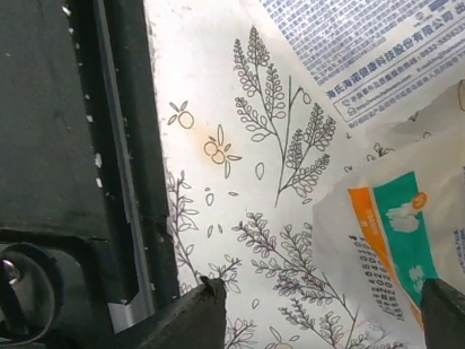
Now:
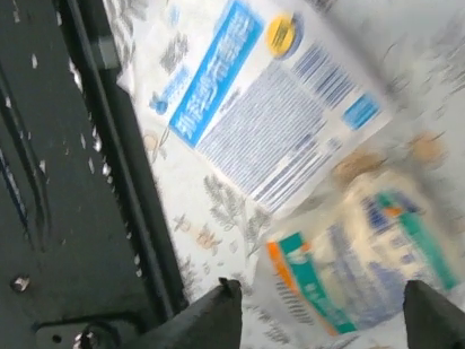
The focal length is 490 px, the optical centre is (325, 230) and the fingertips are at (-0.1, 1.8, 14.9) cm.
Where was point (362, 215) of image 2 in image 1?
out of view
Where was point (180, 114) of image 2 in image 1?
out of view
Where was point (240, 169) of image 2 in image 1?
[317, 31]
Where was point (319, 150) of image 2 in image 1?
out of view
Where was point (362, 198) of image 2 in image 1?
out of view
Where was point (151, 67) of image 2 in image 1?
out of view
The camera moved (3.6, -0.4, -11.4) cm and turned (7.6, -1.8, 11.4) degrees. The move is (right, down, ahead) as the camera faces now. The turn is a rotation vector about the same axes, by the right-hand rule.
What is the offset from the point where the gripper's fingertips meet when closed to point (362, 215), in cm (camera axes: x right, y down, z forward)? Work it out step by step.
Match in image 1: out of view, so can't triangulate
Depth ≈ 26.2 cm
Right of the camera = (x − centre x) × depth / focal length = (362 − 325) × 26.2 / 490 = 2.0 cm
Down from the camera = (y − centre y) × depth / focal length = (215 − 230) × 26.2 / 490 = -0.8 cm
Offset = (right, down, depth) − fingertips = (2.0, -0.8, 26.2) − (-0.1, 1.8, 14.9) = (2.1, -2.6, 11.3) cm
Between the fingers? no
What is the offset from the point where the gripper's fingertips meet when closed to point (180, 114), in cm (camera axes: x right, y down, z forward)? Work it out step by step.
Match in image 1: out of view, so can't triangulate
Depth ≈ 24.3 cm
Right of the camera = (x − centre x) × depth / focal length = (180 − 325) × 24.3 / 490 = -7.2 cm
Down from the camera = (y − centre y) × depth / focal length = (114 − 230) × 24.3 / 490 = -5.8 cm
Offset = (right, down, depth) − fingertips = (-7.2, -5.8, 24.3) − (-0.1, 1.8, 14.9) = (-7.1, -7.6, 9.4) cm
Between the fingers? no
